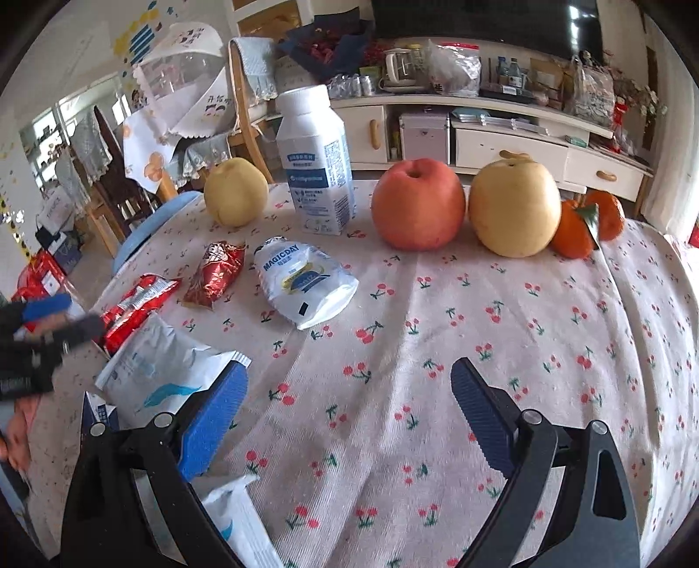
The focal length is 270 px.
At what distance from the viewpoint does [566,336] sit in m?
0.14

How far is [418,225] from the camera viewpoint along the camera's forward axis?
0.18 m

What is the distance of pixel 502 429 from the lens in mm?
64

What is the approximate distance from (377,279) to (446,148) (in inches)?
42.05

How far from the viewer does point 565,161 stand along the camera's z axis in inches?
32.44

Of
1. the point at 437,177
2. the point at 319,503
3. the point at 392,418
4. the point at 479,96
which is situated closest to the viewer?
the point at 319,503

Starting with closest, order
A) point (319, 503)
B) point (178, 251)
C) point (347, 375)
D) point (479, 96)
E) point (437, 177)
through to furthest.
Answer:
point (319, 503)
point (347, 375)
point (437, 177)
point (178, 251)
point (479, 96)

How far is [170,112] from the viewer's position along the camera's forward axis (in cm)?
82.0

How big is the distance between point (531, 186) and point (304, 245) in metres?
0.18

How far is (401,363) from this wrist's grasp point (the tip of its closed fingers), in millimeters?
36

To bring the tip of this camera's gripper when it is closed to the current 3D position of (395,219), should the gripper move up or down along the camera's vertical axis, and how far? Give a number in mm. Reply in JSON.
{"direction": "up", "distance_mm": 87}

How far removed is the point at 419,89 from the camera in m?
0.90

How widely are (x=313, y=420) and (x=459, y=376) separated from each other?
82mm

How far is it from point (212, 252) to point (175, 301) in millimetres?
69

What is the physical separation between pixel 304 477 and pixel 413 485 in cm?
5.5

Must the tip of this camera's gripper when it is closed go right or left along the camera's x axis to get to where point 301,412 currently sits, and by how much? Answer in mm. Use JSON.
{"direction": "left", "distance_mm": 29}

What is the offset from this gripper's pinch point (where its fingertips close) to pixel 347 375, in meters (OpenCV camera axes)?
(-0.003, 0.013, 0.022)

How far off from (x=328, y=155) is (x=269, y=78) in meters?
1.32

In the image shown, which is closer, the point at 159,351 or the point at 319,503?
the point at 319,503

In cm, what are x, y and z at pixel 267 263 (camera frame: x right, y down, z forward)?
(-6.5, -2.0, 19.9)

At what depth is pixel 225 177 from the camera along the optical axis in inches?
9.88

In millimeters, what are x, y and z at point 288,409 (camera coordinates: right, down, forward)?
(-36, 69, 141)

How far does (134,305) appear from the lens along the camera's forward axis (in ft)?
0.64

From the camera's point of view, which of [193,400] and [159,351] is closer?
[193,400]

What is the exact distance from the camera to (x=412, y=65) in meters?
0.86

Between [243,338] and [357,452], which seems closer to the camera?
[357,452]

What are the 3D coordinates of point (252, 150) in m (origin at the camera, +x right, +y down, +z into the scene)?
(-0.498, -0.695, 1.159)
